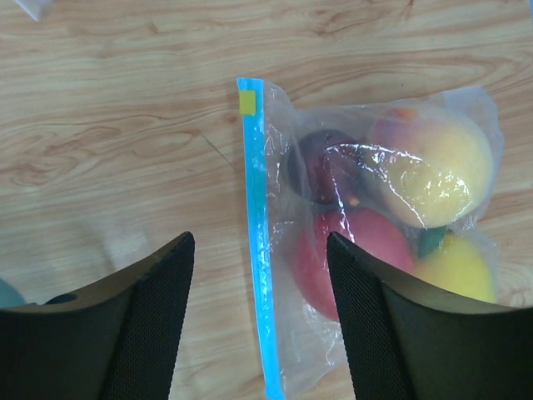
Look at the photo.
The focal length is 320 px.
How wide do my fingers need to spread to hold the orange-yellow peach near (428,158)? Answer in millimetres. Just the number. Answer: 68
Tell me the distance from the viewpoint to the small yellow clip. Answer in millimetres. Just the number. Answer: 197
